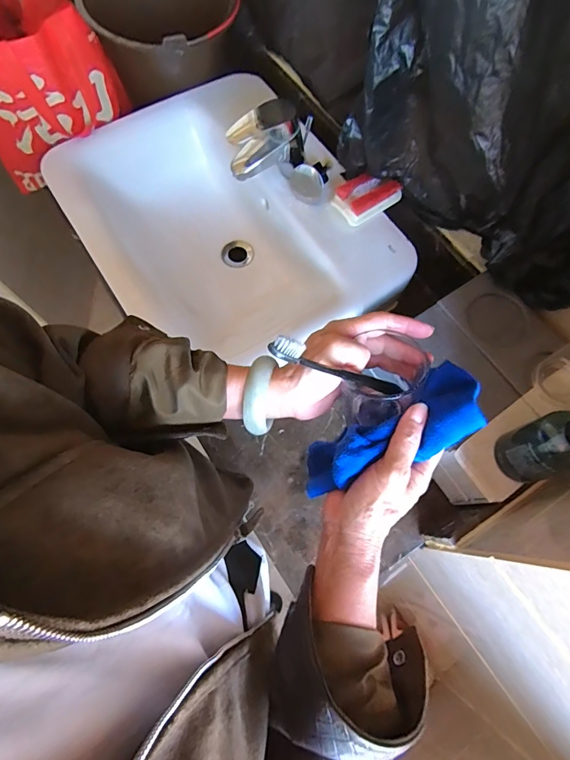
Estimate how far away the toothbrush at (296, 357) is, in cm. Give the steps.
Opposite edges: (269, 343), (404, 392)
Physical span parallel to the image plane ≈ 11.3 cm
Span in the image = √((404 - 269)² + (392 - 343)²) = 144 px
Focal length ≈ 390 px
Depth = focal length × physical span / span in the image = 390 × 11.3 / 144 = 30.6 cm
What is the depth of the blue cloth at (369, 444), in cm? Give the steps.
Opposite edges: (306, 494), (480, 384)
Physical span parallel to the image plane ≈ 17.3 cm
Span in the image = √((480 - 306)² + (494 - 384)²) = 206 px
Depth = focal length × physical span / span in the image = 390 × 17.3 / 206 = 32.8 cm
